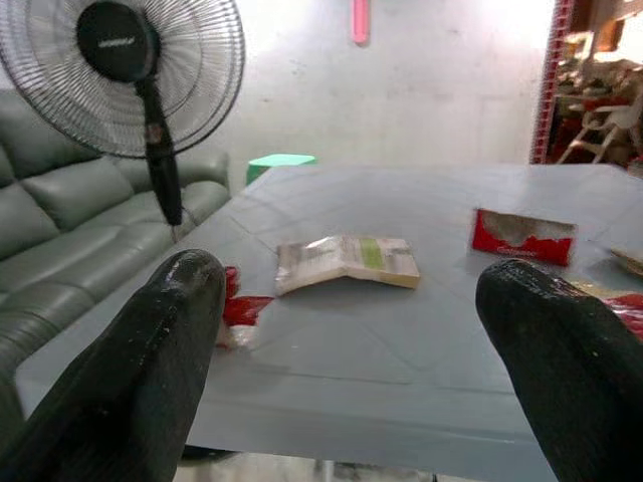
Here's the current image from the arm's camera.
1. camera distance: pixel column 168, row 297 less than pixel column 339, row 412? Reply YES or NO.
YES
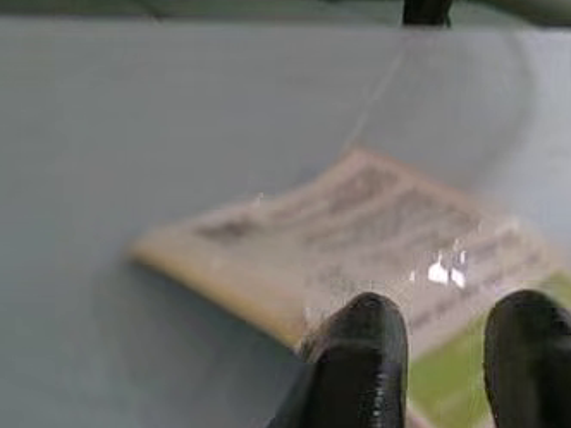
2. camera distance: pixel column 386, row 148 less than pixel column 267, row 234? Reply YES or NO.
NO
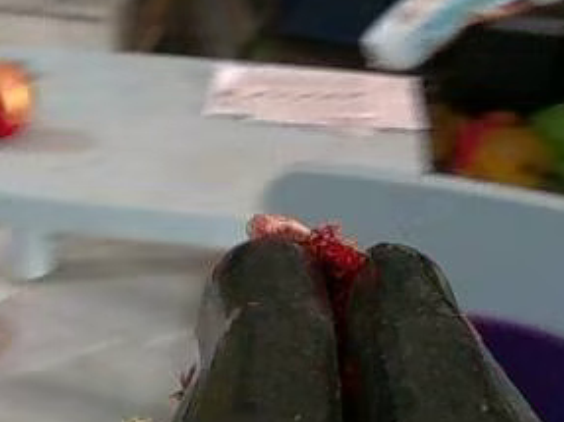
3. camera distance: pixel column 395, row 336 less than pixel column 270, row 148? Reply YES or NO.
YES
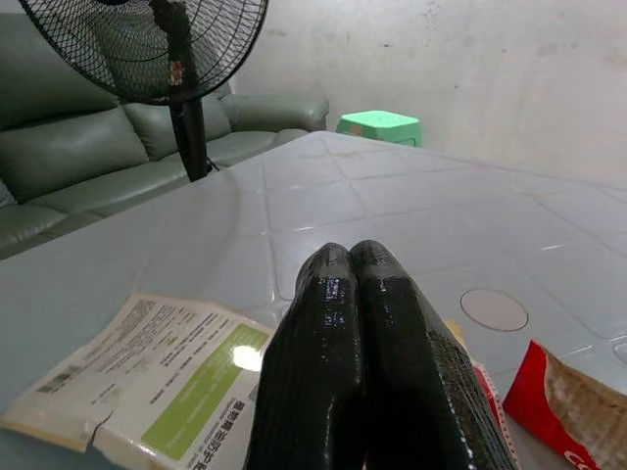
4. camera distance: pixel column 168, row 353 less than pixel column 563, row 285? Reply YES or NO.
YES
